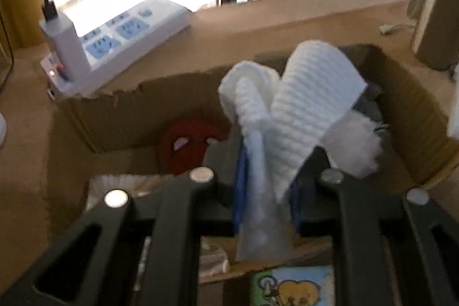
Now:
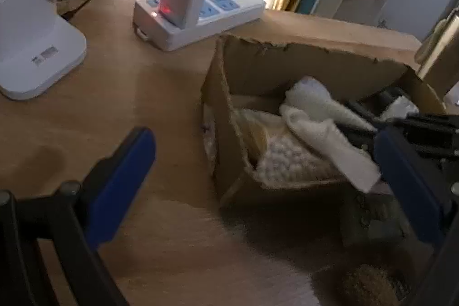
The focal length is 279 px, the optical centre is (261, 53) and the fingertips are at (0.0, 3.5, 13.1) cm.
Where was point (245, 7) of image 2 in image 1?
[156, 24]
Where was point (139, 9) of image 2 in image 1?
[43, 70]
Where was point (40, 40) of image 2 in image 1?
out of view
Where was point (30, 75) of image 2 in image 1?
out of view
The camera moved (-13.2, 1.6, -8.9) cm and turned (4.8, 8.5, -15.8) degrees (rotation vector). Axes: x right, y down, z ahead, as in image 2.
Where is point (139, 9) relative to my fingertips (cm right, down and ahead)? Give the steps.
Match in image 1: (43, 70)
Lens distortion: too large to triangulate
Estimated depth ≈ 28.6 cm
Right of the camera ≈ -13.6 cm
Down from the camera ≈ -4.9 cm
From the fingertips = (right, down, depth) − fingertips = (-13.6, -4.9, 28.6) − (0.0, 3.5, 13.1) = (-13.6, -8.4, 15.5) cm
Would the fingertips close on that exact spot? no
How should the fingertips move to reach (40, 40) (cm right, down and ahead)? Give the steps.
Match in image 1: out of view, so can't triangulate
Estimated depth ≈ 19.7 cm
Right of the camera ≈ -20.4 cm
Down from the camera ≈ -1.2 cm
From the fingertips = (right, down, depth) − fingertips = (-20.4, -1.2, 19.7) − (0.0, 3.5, 13.1) = (-20.4, -4.7, 6.6) cm
Would the fingertips close on that exact spot? no
